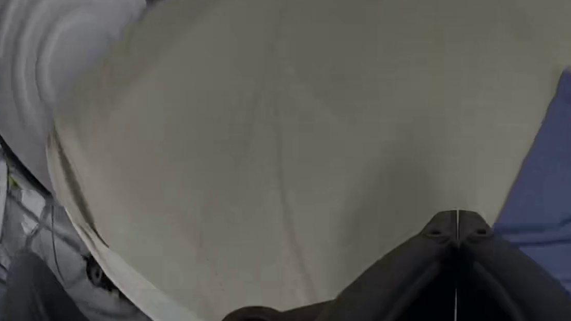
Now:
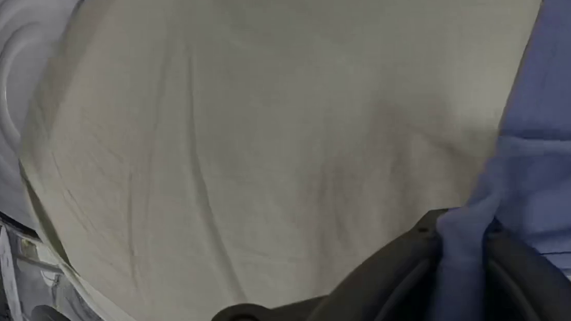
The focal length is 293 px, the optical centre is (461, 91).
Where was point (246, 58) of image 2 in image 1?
[325, 127]
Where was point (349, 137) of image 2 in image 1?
[401, 200]
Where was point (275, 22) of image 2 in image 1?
[349, 105]
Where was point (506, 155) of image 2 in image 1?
[502, 226]
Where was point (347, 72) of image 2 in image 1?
[403, 156]
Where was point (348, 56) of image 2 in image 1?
[404, 144]
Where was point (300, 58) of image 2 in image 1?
[369, 138]
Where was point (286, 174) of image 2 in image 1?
[353, 217]
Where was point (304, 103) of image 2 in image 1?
[370, 171]
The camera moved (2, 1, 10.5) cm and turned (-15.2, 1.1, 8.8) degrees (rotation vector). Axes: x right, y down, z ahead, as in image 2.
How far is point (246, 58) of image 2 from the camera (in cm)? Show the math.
In image 1: (325, 127)
Lens distortion: too large to triangulate
Estimated depth ~ 19.3 cm
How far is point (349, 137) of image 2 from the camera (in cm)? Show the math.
In image 1: (401, 200)
Lens distortion: too large to triangulate
Estimated depth ~ 17.5 cm
